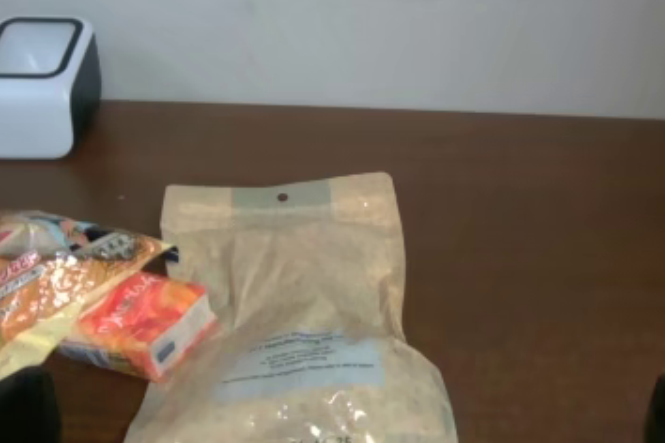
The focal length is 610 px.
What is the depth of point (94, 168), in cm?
50.2
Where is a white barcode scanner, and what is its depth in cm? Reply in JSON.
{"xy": [27, 96], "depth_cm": 48.5}
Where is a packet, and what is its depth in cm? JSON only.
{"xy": [139, 329], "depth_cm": 29.5}
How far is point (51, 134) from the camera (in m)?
0.499
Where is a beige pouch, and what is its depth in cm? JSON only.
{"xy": [303, 398], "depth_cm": 26.4}
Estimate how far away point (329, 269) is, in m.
0.350
